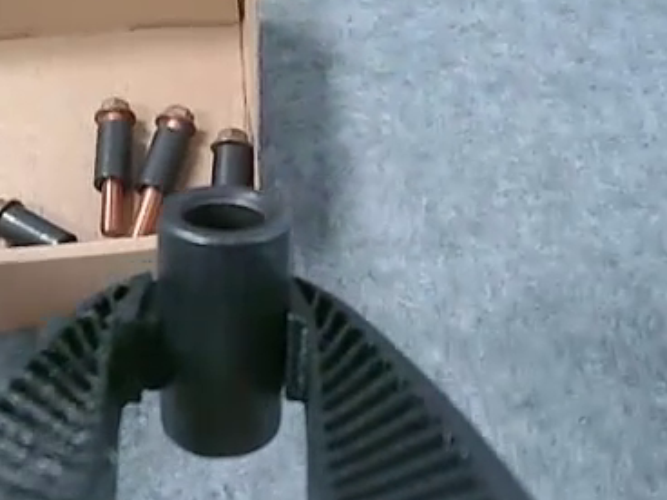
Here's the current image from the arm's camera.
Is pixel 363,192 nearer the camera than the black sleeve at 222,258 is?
no
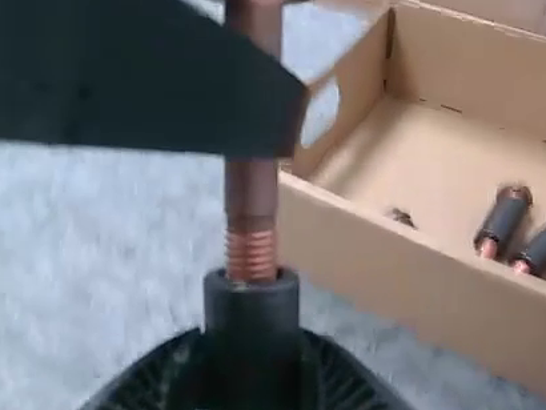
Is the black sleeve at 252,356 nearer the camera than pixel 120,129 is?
no
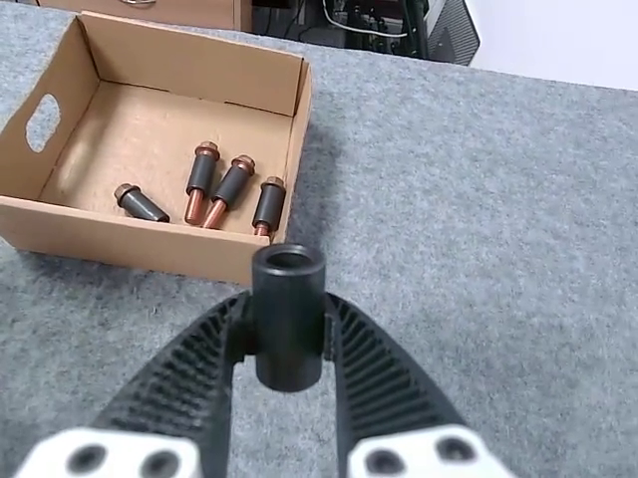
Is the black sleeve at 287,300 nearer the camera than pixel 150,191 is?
yes
